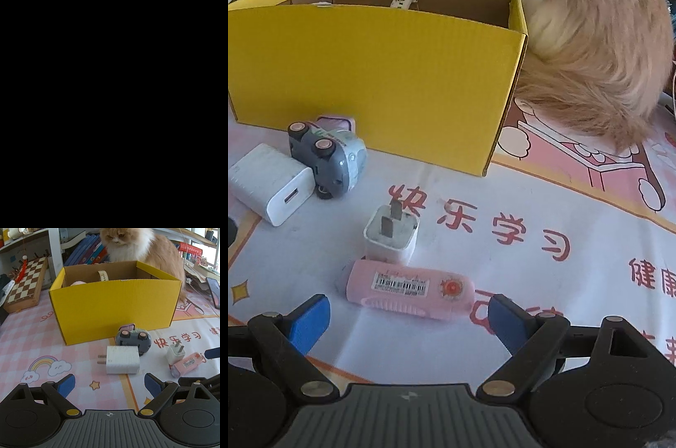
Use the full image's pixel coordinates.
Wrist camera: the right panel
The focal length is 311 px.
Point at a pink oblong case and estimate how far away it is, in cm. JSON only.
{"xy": [409, 288], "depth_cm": 15.6}
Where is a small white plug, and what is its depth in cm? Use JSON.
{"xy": [392, 239], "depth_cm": 16.2}
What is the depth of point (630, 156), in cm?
27.4
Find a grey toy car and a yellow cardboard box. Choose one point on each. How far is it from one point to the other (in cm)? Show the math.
Grey toy car: pixel (331, 161), depth ≈ 18.2 cm
Yellow cardboard box: pixel (372, 74), depth ≈ 18.2 cm
Difference in the image plane ≈ 6.3 cm
Depth difference = 18.2 - 18.2 = 0.0 cm
Total distance = √(difference in the image plane² + depth difference²) = √(6.3² + 0.0²) = 6.3 cm
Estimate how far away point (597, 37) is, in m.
0.234
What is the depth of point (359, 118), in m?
0.216
